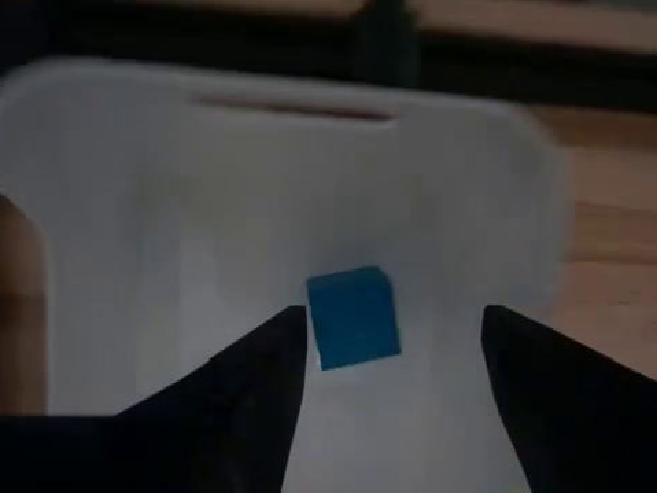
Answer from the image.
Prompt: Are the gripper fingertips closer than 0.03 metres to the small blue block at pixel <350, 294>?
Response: Nope.

